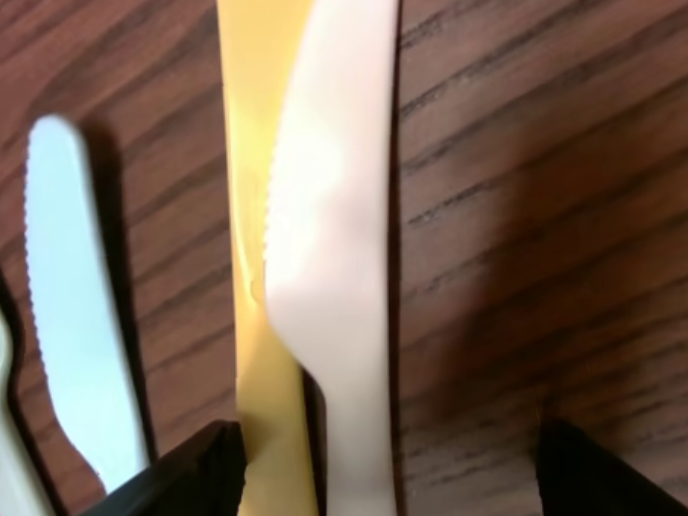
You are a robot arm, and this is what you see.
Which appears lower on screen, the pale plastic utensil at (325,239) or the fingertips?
In the picture, the fingertips appear lower than the pale plastic utensil at (325,239).
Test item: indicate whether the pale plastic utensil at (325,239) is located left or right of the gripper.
I'm going with left.
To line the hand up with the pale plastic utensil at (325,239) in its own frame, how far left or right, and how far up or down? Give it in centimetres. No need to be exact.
Move the gripper 1 cm left and 4 cm up.
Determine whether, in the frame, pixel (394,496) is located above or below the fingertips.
Pixel (394,496) appears below the fingertips in the frame.
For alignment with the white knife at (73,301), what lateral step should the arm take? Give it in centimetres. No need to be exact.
I'd say 7 cm left.
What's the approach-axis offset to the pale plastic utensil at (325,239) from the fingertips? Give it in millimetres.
Approx. 12 mm.
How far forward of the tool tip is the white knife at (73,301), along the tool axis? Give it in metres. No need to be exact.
Something like 0.02 m.
